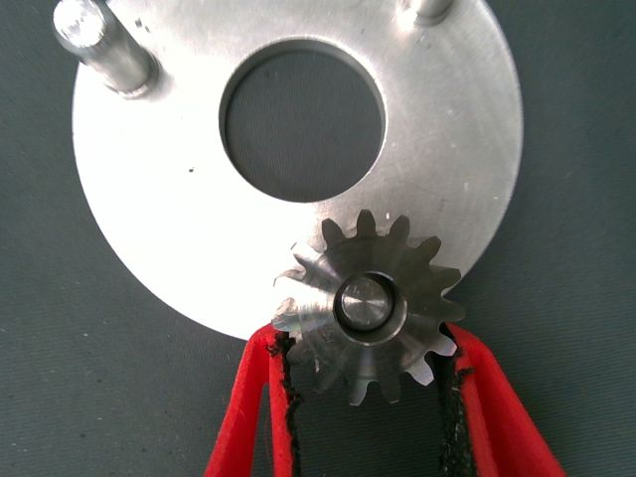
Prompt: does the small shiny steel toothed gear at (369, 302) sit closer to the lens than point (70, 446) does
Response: yes

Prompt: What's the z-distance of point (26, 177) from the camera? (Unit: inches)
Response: 4.7 inches from the camera.

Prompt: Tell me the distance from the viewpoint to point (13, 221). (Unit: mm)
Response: I'd say 119 millimeters.

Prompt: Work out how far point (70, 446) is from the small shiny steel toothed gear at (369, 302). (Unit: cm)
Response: About 10.8 centimeters, straight-line.

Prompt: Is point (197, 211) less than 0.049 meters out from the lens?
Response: no

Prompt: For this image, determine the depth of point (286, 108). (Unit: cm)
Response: Roughly 12.3 centimeters from the viewpoint.

